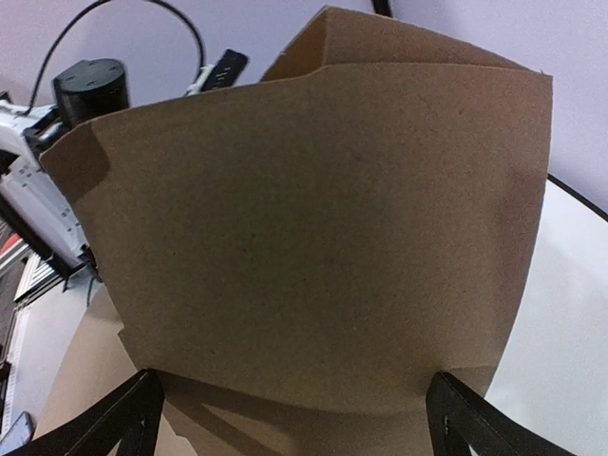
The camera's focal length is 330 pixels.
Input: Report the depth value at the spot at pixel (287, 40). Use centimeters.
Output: 64.7 centimeters or so.
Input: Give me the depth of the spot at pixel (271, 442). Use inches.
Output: It's about 4.3 inches away.
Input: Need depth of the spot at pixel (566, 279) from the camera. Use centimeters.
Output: 31.7 centimeters.
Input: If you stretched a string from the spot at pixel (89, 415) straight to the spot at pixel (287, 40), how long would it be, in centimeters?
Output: Looks like 75.2 centimeters.
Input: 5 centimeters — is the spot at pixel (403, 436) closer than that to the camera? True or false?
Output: false
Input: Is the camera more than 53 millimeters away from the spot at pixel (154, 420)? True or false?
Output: true
